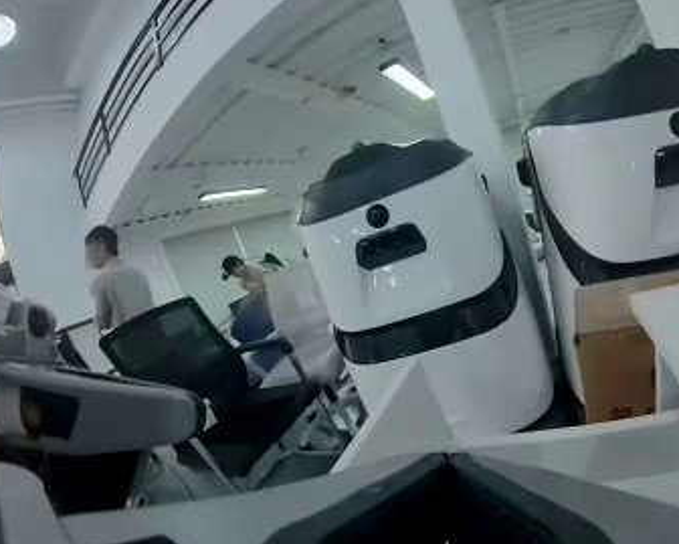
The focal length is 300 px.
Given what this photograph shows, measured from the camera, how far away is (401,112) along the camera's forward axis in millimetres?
4439

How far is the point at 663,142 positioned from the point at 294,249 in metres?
6.849

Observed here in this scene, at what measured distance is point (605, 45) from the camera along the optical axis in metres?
2.572

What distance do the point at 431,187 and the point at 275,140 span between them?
410.4 cm

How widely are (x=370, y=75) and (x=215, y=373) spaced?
3.274 metres

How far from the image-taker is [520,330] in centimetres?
66.2

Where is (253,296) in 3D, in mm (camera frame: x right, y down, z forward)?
(-555, 150, 2057)

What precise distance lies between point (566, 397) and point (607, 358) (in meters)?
0.634

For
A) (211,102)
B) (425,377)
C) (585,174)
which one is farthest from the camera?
(211,102)

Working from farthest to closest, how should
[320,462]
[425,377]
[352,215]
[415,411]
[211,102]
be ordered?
[211,102]
[320,462]
[352,215]
[425,377]
[415,411]

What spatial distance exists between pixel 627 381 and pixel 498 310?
1.294 feet

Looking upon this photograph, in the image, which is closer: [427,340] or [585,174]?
[585,174]

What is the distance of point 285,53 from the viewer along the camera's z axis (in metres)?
2.481

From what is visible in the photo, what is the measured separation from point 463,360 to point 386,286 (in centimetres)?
26.6

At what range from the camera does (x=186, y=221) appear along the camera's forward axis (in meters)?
5.764

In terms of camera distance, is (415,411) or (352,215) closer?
(415,411)

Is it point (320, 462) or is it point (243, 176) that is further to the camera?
point (243, 176)

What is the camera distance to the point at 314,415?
1568mm

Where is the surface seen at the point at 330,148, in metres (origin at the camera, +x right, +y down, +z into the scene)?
(-0.224, -2.079, 5.223)

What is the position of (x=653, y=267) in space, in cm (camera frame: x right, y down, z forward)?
(58.1, -2.3, 37.3)

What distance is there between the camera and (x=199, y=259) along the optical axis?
592.9 centimetres

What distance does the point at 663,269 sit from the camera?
359mm

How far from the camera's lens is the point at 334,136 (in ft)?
15.578
